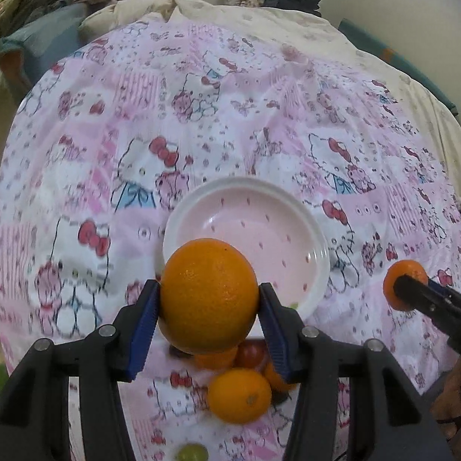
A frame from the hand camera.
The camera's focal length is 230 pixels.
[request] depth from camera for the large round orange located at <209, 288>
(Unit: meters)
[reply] Measured from the camera, the large round orange located at <209, 288> is 0.098 meters away.
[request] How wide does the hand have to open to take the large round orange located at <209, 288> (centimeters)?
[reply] The large round orange located at <209, 288> has a width of 4.7 centimeters.
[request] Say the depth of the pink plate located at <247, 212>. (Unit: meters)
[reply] The pink plate located at <247, 212> sits 0.301 meters from the camera.
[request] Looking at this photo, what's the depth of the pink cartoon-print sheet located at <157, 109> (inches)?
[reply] The pink cartoon-print sheet located at <157, 109> sits 14.4 inches from the camera.
